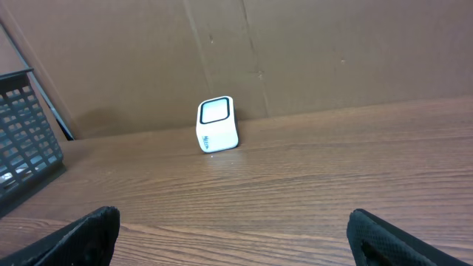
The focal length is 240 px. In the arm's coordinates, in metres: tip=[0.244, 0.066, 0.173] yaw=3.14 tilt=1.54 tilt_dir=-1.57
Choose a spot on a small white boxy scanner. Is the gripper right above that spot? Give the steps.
Small white boxy scanner: at (216, 128)
Spot straight below the gripper: below the picture
Gap right in the picture ~ -0.079 m
Gap up in the picture ~ 0.409 m
Picture right, in the arm's axes = (cos(yaw), sin(yaw)) = (cos(3.14), sin(3.14)) = (-1.000, 0.002)
Picture up, in the arm's axes = (-sin(yaw), cos(yaw)) = (-0.002, -1.000)
Move = gap right * picture right + gap up * picture up = -0.079 * (-1.000, 0.002) + 0.409 * (-0.002, -1.000) = (0.078, -0.409) m
Goal = tip + move = (0.244, 0.066) + (0.078, -0.409) = (0.322, -0.343) m
Distance to move = sqrt(0.078**2 + (-0.409)**2) = 0.416 m
Lined up (within 0.02 m)? 0.416 >= 0.02, so no
